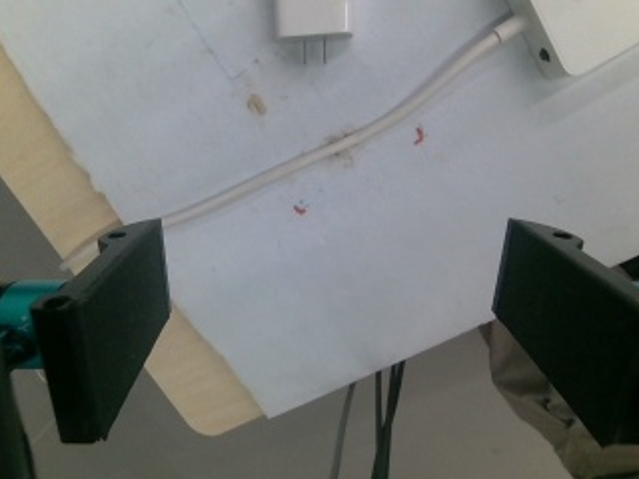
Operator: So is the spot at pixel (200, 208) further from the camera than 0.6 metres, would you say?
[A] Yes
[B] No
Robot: B
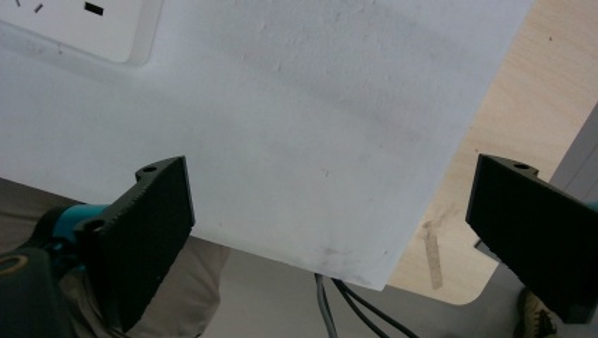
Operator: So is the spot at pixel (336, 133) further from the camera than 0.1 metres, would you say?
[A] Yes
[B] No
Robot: A
